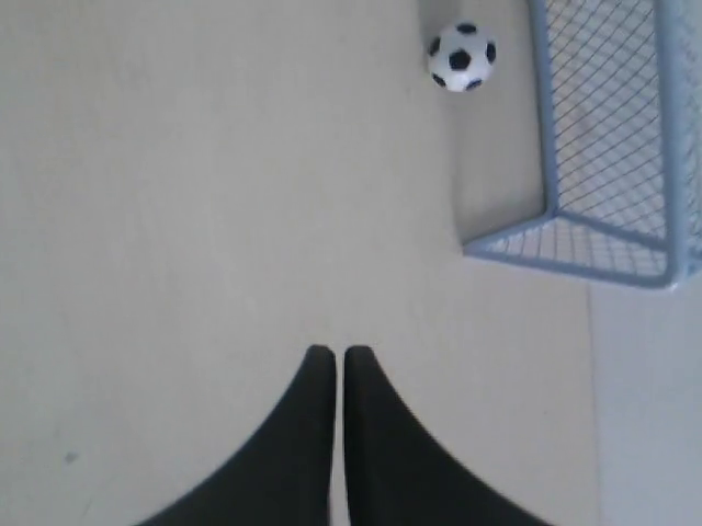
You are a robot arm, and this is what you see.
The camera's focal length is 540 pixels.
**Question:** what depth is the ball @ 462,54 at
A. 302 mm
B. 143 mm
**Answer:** A

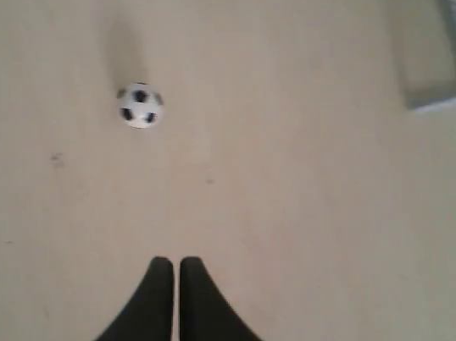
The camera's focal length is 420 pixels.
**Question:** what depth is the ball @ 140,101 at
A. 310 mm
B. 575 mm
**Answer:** A

